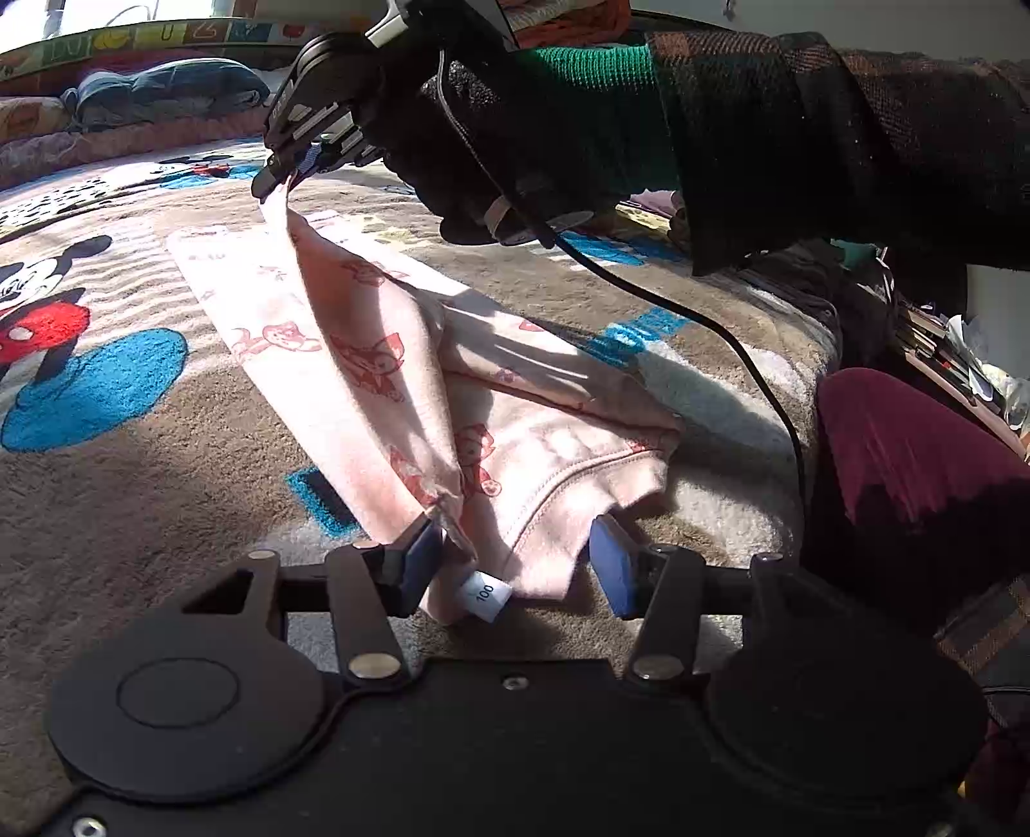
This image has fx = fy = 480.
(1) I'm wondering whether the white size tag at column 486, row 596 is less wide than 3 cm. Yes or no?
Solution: yes
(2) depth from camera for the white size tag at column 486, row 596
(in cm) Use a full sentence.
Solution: The z-distance from the camera to the white size tag at column 486, row 596 is 13.7 cm.
